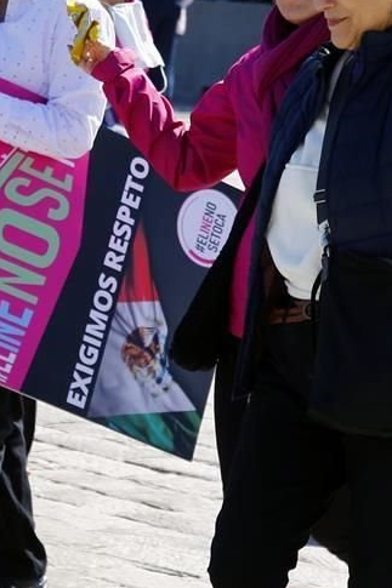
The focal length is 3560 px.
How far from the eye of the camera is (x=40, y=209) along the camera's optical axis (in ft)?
29.7

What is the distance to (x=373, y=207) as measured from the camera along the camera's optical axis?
6.16 m

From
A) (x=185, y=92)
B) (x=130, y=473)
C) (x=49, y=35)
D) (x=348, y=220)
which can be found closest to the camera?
(x=348, y=220)

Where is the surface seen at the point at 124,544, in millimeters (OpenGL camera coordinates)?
(-210, -736, -10409)

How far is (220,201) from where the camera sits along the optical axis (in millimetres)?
9734

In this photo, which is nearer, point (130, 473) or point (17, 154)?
point (17, 154)

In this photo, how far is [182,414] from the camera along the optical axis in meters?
9.91

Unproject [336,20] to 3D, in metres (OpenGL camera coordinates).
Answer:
(0.25, 0.48, -6.28)

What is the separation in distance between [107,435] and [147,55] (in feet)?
12.6

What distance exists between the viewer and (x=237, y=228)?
6.96 metres

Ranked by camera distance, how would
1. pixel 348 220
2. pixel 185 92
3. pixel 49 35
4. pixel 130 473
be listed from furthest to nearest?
1. pixel 185 92
2. pixel 130 473
3. pixel 49 35
4. pixel 348 220

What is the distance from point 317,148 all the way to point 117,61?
0.97m

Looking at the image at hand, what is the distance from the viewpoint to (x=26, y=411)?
383 inches

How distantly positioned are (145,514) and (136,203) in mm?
1949

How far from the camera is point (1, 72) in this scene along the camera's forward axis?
8.75m

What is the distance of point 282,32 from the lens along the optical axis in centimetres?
720

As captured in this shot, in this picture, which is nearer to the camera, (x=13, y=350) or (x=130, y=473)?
(x=13, y=350)

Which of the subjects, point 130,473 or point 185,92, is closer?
point 130,473

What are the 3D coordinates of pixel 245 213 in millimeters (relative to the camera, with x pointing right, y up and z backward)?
(97, 156, -6925)

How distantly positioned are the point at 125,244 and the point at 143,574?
1055 millimetres

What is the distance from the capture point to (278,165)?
6.52 m

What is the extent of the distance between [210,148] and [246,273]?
44cm

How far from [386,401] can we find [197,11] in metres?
35.2
